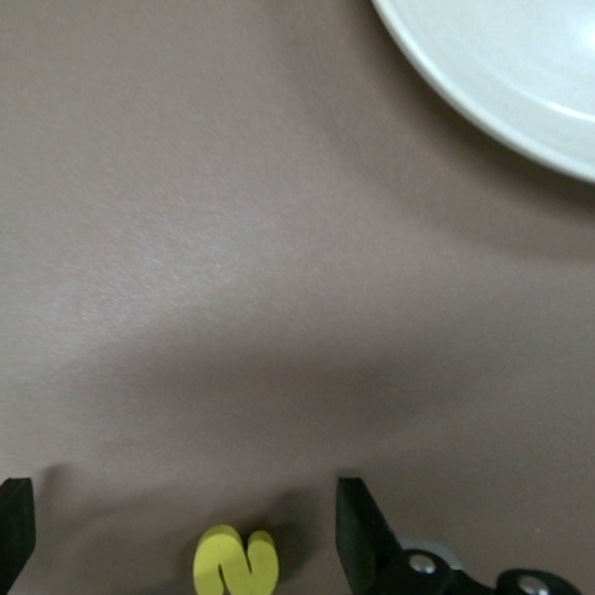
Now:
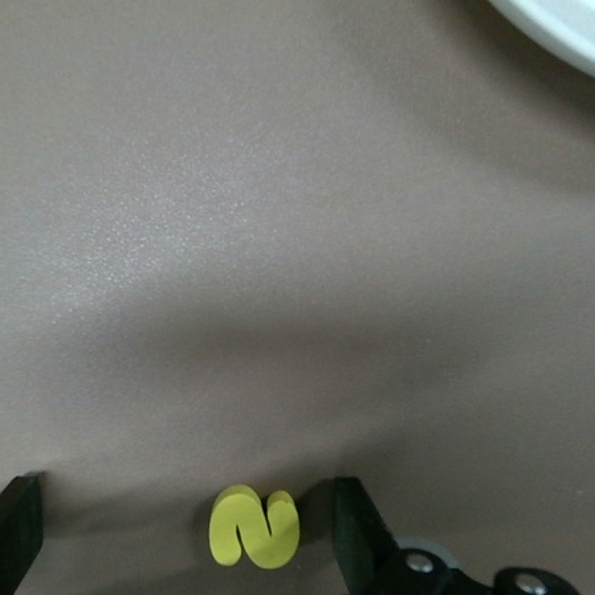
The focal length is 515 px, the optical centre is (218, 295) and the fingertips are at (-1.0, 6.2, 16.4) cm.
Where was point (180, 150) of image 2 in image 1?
[169, 217]
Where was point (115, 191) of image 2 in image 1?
[110, 254]
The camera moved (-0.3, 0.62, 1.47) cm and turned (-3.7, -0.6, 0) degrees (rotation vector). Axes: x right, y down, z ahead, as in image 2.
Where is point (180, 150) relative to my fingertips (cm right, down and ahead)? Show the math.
Match in image 1: (169, 217)
Lens distortion: small
Corrected for the turn = (169, 217) rotated by (3.7, 0.6, 0) degrees = (174, 183)
Disparity in y = 183 - 150 = 33 px
Pixels from centre = 183 - 295 = -112 px
Depth = (focal length * move down - pixels from centre * move ahead) / disparity = (515 * 0.62 - (-112) * 1.47) / 33 = (319.3 - (-164.64)) / 33 = 483.94 / 33 = 14.7 cm
Right of the camera = (x - centre x) * depth / focal length = (180 - 218) * 14.7 / 515 = -1.1 cm
Down from the camera = (y - centre y) * depth / focal length = (150 - 295) * 14.7 / 515 = -4.1 cm
From the fingertips = (right, down, depth) - fingertips = (-1.1, -4.1, 14.7) - (-1.0, 6.2, 16.4) = (-0.1, -10.3, -1.7) cm
Would the fingertips close on that exact spot? no
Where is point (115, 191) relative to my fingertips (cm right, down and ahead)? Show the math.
Match in image 1: (110, 254)
Lens distortion: small
Corrected for the turn = (110, 254) rotated by (3.7, 0.6, 0) degrees = (115, 220)
Disparity in y = 220 - 191 = 29 px
Pixels from centre = 220 - 295 = -75 px
Depth = (focal length * move down - pixels from centre * move ahead) / disparity = (515 * 0.62 - (-75) * 1.47) / 29 = (319.3 - (-110.25)) / 29 = 429.55 / 29 = 14.8 cm
Right of the camera = (x - centre x) * depth / focal length = (115 - 218) * 14.8 / 515 = -3.0 cm
Down from the camera = (y - centre y) * depth / focal length = (191 - 295) * 14.8 / 515 = -3.0 cm
From the fingertips = (right, down, depth) - fingertips = (-3.0, -3.0, 14.8) - (-1.0, 6.2, 16.4) = (-2.0, -9.2, -1.6) cm
Would the fingertips close on that exact spot? no
